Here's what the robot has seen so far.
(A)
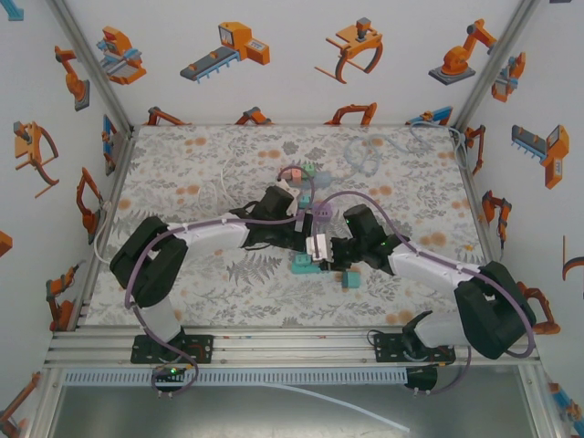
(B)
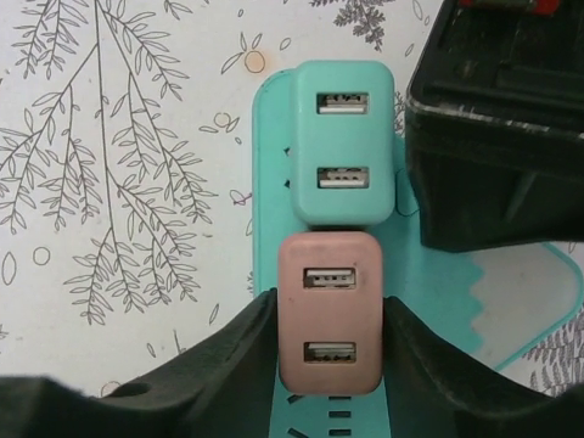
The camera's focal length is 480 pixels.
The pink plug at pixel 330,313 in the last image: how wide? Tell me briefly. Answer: Somewhere near 25 millimeters.
